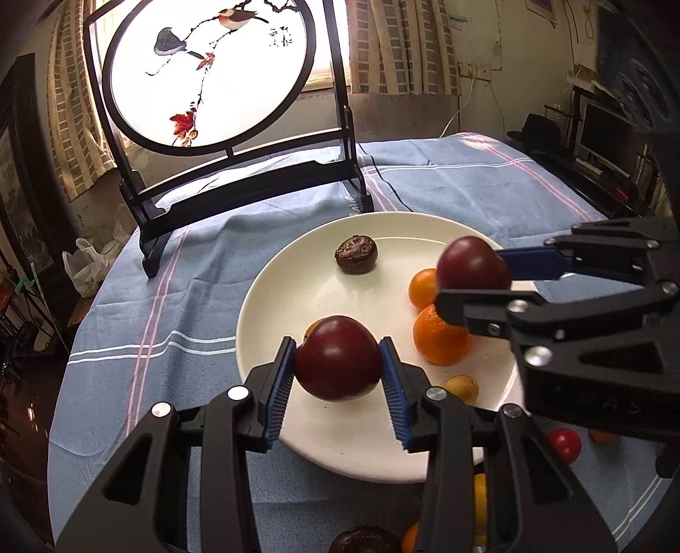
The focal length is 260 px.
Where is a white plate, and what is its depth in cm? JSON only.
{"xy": [301, 286], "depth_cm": 24.9}
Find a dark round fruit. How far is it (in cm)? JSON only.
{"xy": [468, 263], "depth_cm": 11.1}
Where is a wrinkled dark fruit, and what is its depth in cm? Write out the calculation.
Position in the image: (357, 254)
Endpoints: (334, 254), (377, 254)
Size in the image = 377 - 334 = 43 px
Physical size ≈ 4.2 cm
Depth = focal length · physical size / size in the image = 260 · 4.2 / 43 = 25.4 cm
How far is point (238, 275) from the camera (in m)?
0.295
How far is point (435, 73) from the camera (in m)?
0.670
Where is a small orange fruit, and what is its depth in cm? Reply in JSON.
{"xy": [440, 342], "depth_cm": 16.3}
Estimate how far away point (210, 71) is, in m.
0.228
